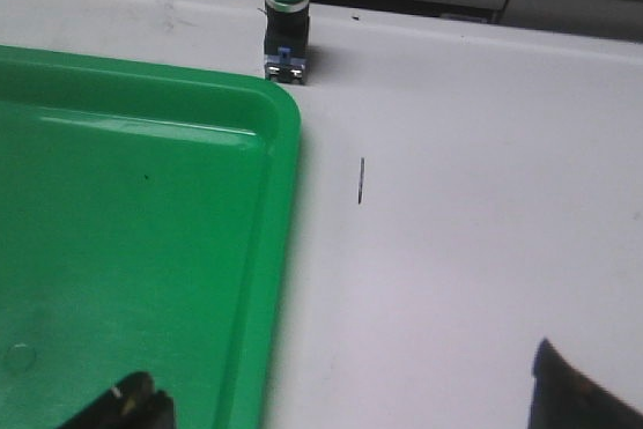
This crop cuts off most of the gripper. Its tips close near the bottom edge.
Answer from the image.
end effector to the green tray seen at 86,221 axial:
9.1 inches
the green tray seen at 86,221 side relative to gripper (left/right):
left
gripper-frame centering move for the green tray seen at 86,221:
6.1 inches left, then 1.3 inches down
